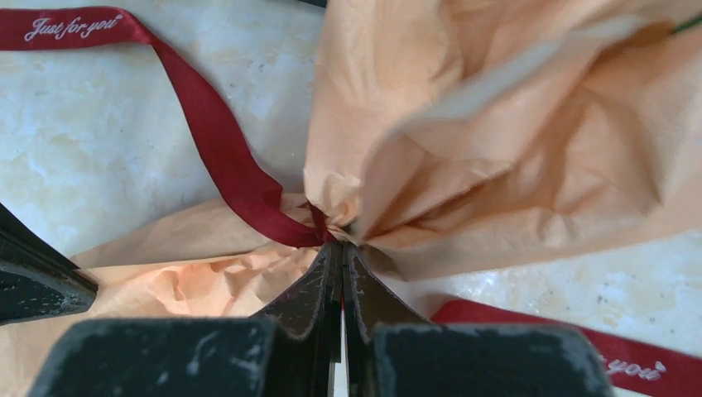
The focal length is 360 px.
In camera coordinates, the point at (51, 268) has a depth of 14.0 cm.
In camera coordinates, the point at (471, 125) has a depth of 14.4 cm.
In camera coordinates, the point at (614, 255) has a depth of 17.1 cm.
